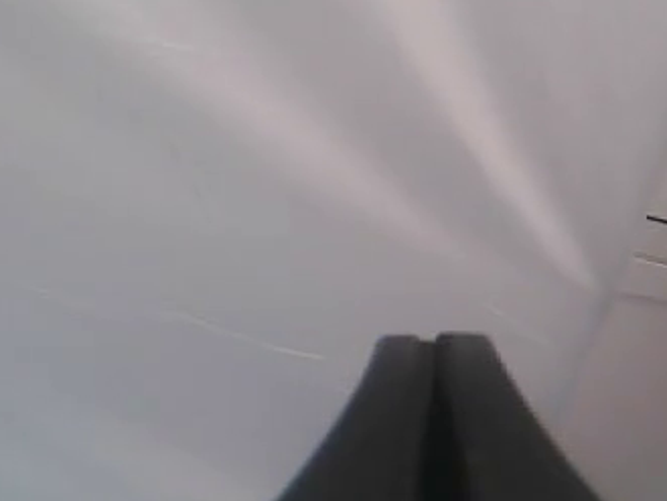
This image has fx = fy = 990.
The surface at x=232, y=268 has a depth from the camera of 0.778m.
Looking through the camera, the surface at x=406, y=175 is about 0.781m away.
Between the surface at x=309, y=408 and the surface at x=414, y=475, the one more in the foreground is the surface at x=414, y=475.
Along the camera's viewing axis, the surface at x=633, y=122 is 0.816m out.
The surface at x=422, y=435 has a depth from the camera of 0.094m.
